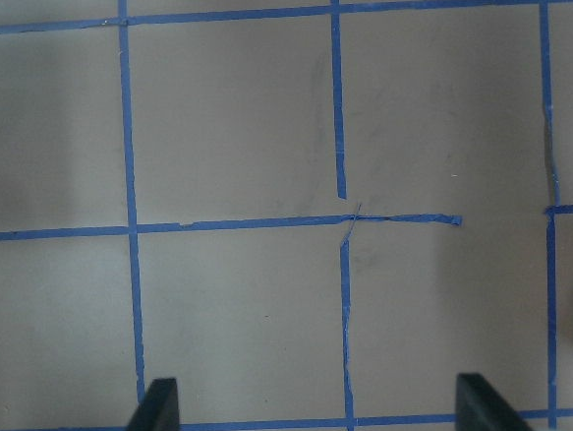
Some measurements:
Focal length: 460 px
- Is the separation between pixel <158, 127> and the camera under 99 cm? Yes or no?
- yes
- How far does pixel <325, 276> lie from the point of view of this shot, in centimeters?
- It's about 53.2 cm away.
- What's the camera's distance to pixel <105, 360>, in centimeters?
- That's 53.4 cm.
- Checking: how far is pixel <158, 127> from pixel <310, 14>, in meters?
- I'd say 0.216 m.
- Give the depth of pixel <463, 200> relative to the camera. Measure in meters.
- About 0.530 m.
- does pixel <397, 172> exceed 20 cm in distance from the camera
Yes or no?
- yes
